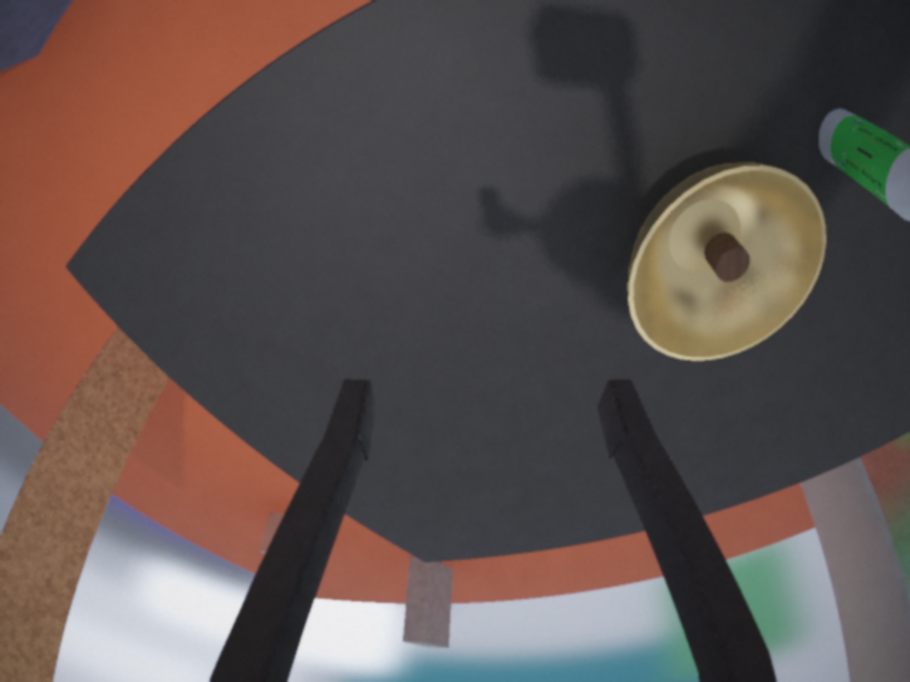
> What's the distance between the gripper's fingertips and the bottle at (869, 158)? Tell me briefly.
0.296 m in a straight line.
> What's the distance between the gripper's fingertips and the cylinder at (727, 257)? Tell me briefly.
0.249 m in a straight line.
> What's the distance between the gripper's fingertips and the bowl at (684, 274)? Tell me briefly.
0.261 m in a straight line.
> What's the distance between the gripper's fingertips and the spot at (542, 87)? Tell me briefly.
0.200 m in a straight line.
> What's the distance between the gripper's fingertips and the spot at (577, 441)? Tell me briefly.
0.397 m in a straight line.
> What's the distance between the gripper's fingertips and the spot at (795, 228)? Tell me briefly.
0.283 m in a straight line.
